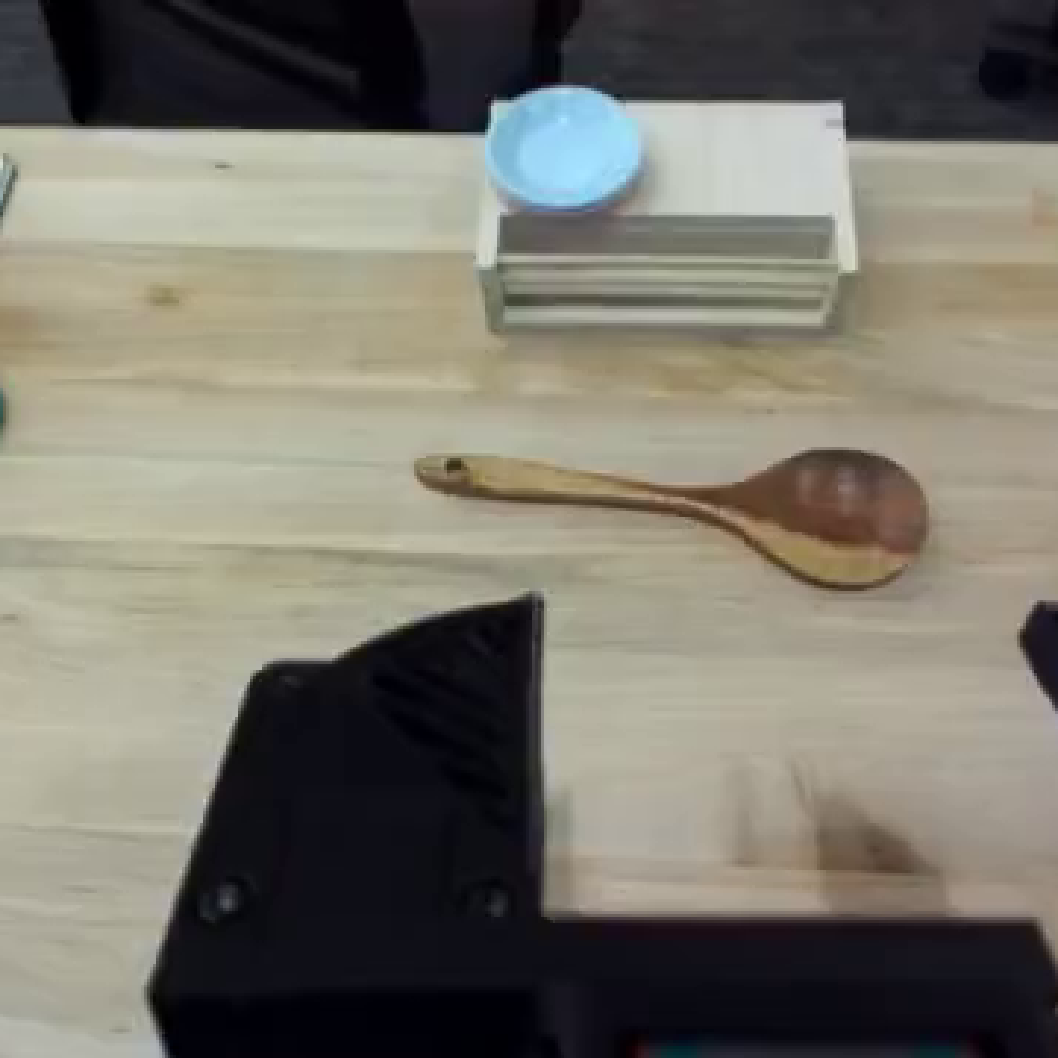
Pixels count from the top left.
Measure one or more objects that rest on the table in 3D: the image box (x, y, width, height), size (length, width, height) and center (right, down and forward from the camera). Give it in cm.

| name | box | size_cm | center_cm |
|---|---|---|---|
| wooden spoon | [414, 450, 515, 138] | [23.5, 6.5, 1.6] | [6.5, -0.4, 50.5] |
| white wooden box | [476, 103, 382, 226] | [18.2, 10.8, 5.2] | [7.0, -15.8, 56.0] |

